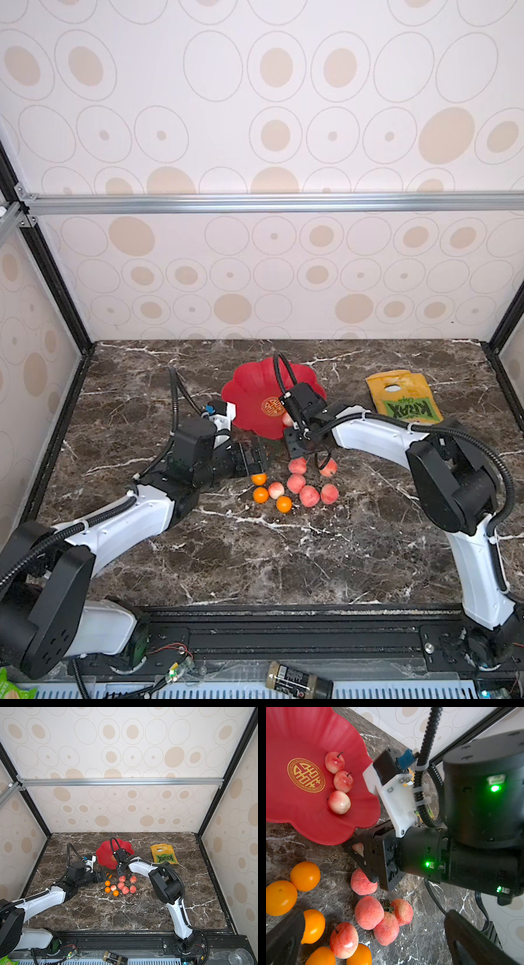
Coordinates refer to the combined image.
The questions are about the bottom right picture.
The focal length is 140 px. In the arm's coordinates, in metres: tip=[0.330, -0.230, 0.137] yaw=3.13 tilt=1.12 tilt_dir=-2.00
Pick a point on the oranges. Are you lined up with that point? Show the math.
Oranges: pixel (278, 898)
Where the gripper would land if it went straight down: (317, 918)
Offset right in the picture: about -0.042 m
Offset up in the picture: about 0.017 m
Picture right, in the arm's axes = (cos(yaw), sin(yaw)) = (cos(3.13), sin(3.13)) = (-1.000, 0.012)
Picture up, in the arm's axes = (-sin(yaw), cos(yaw)) = (-0.012, -1.000)
Move = offset right * picture right + offset up * picture up = -0.042 * (-1.000, 0.012) + 0.017 * (-0.012, -1.000) = (0.042, -0.018) m
Goal = tip + move = (0.330, -0.230) + (0.042, -0.018) = (0.372, -0.248) m
Length of the move = sqrt(0.042^2 + (-0.018)^2) = 0.046 m
Lined up (within 0.02 m)? 0.046 >= 0.02, so no
